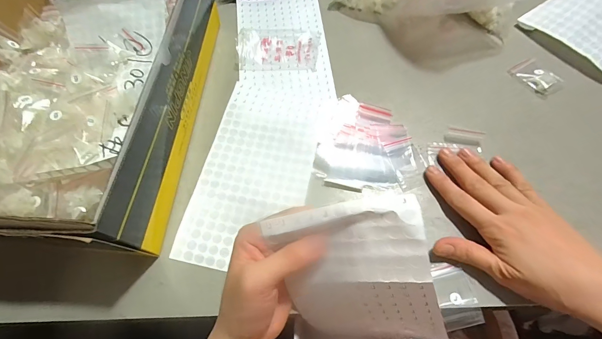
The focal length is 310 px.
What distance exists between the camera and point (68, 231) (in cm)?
22.5

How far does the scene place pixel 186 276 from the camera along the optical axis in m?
0.311

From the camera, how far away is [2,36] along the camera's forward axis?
335 mm

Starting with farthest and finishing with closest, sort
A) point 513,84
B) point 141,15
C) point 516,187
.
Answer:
1. point 513,84
2. point 141,15
3. point 516,187

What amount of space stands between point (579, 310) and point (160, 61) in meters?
0.413

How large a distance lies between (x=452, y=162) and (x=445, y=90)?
114mm

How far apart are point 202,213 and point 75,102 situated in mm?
158

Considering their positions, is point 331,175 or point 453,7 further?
point 453,7

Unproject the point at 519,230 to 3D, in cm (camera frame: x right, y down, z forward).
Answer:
(19.6, 5.5, 27.3)

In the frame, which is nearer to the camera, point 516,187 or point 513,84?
point 516,187

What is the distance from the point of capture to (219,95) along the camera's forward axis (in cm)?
41.1

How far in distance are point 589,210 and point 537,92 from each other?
0.489 feet

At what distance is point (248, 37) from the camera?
0.436 m

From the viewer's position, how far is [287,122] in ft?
1.233

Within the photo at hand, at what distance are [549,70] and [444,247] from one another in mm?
283

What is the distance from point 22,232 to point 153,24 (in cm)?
24.1

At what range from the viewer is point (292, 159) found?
356 millimetres

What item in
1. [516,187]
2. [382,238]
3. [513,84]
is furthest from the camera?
[513,84]

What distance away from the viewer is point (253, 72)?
1.366 feet

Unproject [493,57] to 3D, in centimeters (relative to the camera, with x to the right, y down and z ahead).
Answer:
(25.6, -14.9, 40.5)

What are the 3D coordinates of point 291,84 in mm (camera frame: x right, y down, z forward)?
(-12, -113, 407)

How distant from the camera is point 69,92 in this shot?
0.298 meters

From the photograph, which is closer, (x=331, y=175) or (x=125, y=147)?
(x=125, y=147)
